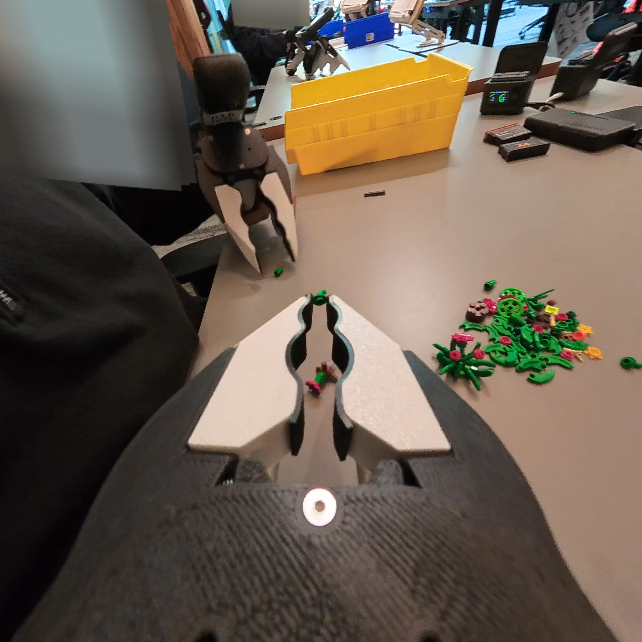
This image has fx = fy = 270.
Estimate the camera's range to the spot at pixel <408, 369>. Roughly is fine. Don't use digits.
Answer:
Nine centimetres
Find the depth of the spot at pixel <99, 347>. Roughly is fine. Don't use digits.
Answer:
Twenty centimetres
what is distance of the spot at pixel <298, 176> to the camera
Roughly is fine. Don't use digits.
Answer:
Fifty centimetres
In this picture, how far from the camera is the spot at pixel <556, 624>? Roughly is fine. Don't use digits.
Answer:
Four centimetres
